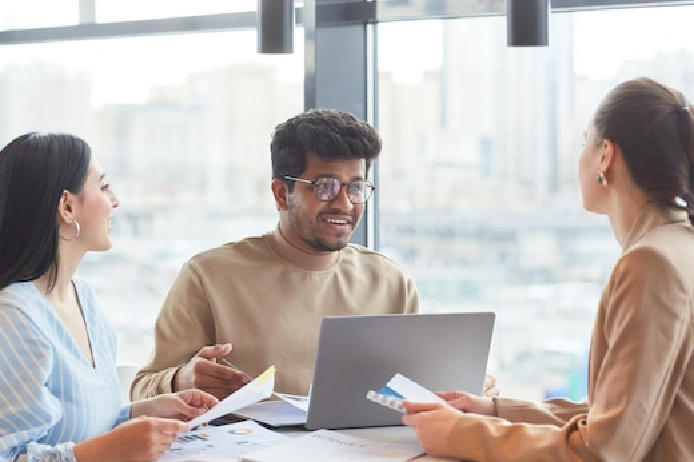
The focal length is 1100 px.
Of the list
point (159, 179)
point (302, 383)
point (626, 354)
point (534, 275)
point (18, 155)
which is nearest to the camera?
point (626, 354)

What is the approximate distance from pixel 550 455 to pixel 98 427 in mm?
962

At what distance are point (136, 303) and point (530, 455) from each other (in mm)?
2794

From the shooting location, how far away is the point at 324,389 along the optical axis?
2.27 m

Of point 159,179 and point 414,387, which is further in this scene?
point 159,179

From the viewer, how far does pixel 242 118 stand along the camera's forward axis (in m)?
4.26

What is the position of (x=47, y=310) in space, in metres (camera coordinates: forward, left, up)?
(2.26, 0.62, -0.16)

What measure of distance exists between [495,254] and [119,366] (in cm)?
134

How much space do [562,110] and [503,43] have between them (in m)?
0.31

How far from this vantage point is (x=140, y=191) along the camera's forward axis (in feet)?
14.8

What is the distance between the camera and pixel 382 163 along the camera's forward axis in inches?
154

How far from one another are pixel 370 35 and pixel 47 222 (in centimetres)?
189

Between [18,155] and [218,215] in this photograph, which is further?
[218,215]

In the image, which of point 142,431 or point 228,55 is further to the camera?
point 228,55

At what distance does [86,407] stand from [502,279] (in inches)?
72.8

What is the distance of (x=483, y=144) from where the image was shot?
376 cm

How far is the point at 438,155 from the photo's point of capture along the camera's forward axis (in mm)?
3833

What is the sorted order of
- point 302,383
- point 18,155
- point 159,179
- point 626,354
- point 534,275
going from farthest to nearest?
point 159,179 → point 534,275 → point 302,383 → point 18,155 → point 626,354

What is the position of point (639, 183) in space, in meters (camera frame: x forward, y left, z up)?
(2.09, -0.56, 0.09)

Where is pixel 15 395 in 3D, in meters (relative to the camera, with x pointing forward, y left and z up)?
(2.10, 0.64, -0.32)

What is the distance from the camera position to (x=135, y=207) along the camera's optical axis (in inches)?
178

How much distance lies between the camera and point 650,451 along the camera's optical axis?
2014 mm

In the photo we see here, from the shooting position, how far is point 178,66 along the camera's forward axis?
4.37 meters
